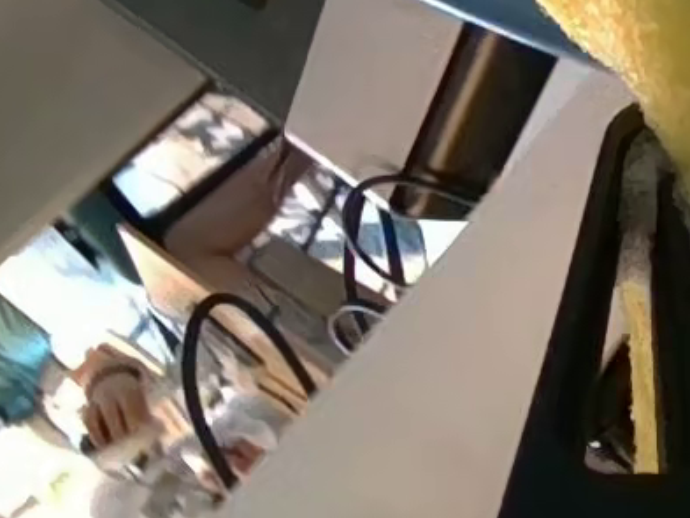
Q: What's the depth of the spot at column 160, row 97 in this frame? (Unit: metres) Tell me briefly.
A: The camera is 1.78m from the spot at column 160, row 97.
Q: How far from the camera would you say the spot at column 237, row 155 is? (Unit: metres) Tell me briefly.
A: About 2.14m.
Q: Give me the range from the camera to the spot at column 532, row 257. (Unit: metres) Tell me briefly.
A: The camera is 0.23m from the spot at column 532, row 257.
